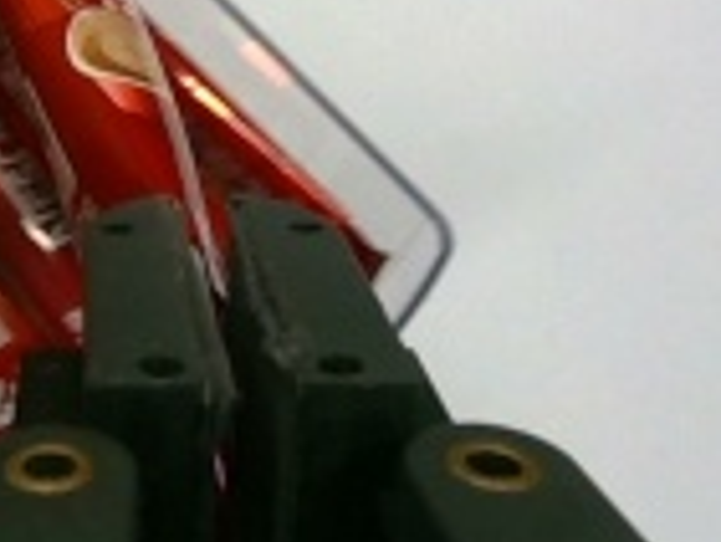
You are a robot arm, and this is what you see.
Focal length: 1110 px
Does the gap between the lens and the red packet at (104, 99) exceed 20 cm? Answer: no
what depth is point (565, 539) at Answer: 6.9 cm
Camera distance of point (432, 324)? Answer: 23.6 cm
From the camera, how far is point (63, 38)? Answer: 13.6 cm
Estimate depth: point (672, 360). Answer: 24.0 cm
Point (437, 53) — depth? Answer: 29.1 cm
